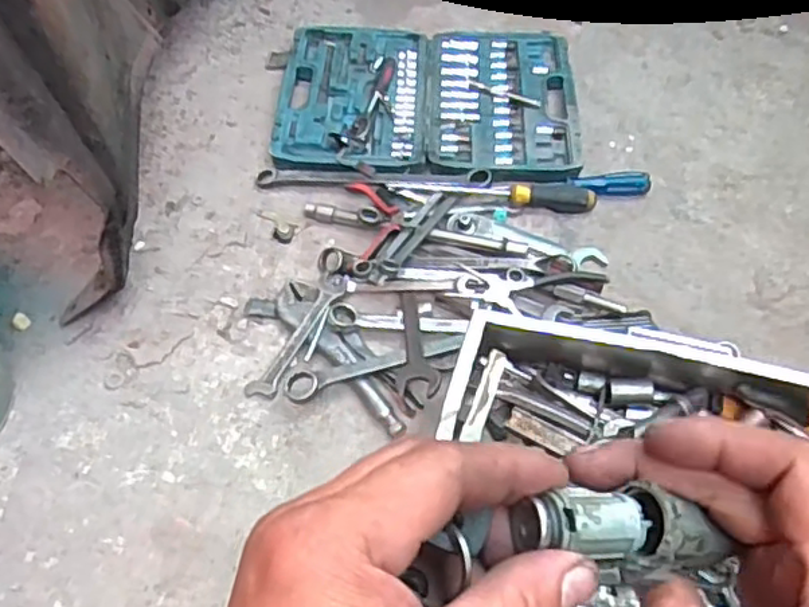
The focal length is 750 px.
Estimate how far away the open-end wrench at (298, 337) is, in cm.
78.5
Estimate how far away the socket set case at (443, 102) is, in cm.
103.0
